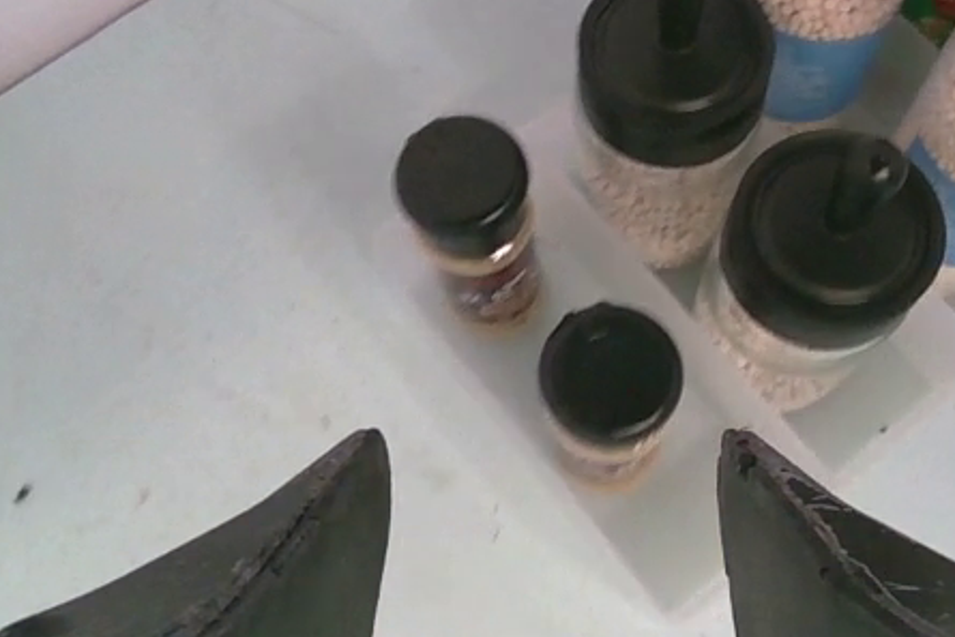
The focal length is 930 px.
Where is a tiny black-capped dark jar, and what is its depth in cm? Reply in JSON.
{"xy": [612, 367], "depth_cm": 25.8}
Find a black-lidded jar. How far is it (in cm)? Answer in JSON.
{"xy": [827, 262], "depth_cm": 26.0}
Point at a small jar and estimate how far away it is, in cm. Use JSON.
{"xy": [674, 37], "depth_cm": 27.4}
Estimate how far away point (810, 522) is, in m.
0.10
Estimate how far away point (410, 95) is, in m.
0.41
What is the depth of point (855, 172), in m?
0.23
